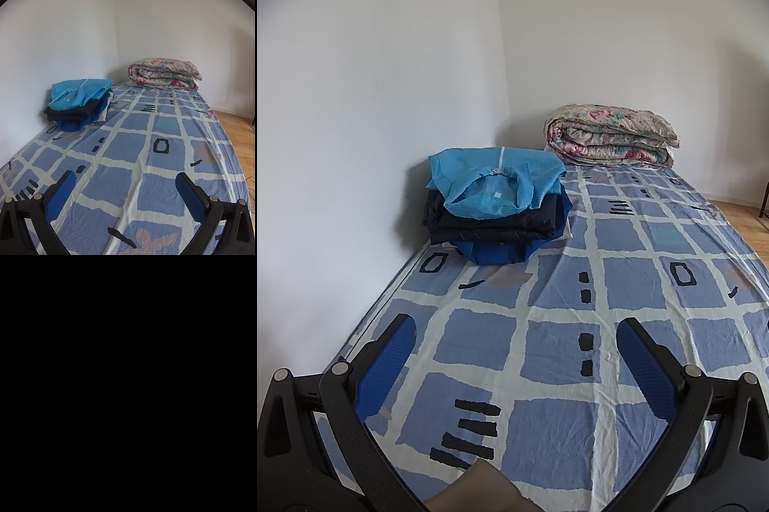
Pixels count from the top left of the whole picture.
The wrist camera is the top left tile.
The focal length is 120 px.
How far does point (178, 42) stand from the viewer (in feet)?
3.843

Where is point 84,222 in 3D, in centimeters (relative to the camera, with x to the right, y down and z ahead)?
(-9.3, 20.5, 18.9)

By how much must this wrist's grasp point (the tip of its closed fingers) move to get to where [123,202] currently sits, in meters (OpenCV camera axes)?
(-0.006, 0.123, 0.111)

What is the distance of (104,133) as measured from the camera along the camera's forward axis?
0.482 m

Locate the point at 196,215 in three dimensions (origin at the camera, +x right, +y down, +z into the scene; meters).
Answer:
(0.049, 0.060, 0.057)

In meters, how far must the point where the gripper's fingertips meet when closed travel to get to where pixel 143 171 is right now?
0.206

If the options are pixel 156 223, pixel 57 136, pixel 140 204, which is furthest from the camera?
pixel 57 136

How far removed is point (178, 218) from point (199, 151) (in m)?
0.243

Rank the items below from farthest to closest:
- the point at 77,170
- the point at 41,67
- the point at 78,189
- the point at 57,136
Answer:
the point at 41,67 > the point at 57,136 > the point at 77,170 > the point at 78,189

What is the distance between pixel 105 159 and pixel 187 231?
0.304 metres

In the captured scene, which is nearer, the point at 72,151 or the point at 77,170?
the point at 77,170

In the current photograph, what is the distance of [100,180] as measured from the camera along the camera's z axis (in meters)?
0.294

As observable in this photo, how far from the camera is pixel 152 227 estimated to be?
177 mm

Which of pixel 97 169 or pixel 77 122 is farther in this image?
pixel 77 122

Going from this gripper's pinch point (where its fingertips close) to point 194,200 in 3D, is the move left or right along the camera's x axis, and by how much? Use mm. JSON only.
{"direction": "right", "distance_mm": 50}

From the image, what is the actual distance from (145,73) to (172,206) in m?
1.125

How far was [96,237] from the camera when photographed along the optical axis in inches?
6.38

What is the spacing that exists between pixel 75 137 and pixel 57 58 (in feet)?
2.252

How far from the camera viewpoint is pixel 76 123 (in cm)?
53.8

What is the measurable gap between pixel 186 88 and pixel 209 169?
0.973 m

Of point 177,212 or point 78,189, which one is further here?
point 78,189

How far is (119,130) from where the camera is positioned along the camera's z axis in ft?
1.628

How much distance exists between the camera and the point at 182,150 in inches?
14.45

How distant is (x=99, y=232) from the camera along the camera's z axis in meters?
0.172

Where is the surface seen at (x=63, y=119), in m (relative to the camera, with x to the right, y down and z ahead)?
(-0.300, -0.044, 0.517)

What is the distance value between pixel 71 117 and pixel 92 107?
0.356 ft

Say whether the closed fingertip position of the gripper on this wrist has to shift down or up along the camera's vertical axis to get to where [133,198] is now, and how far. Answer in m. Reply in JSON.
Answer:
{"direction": "down", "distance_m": 0.115}
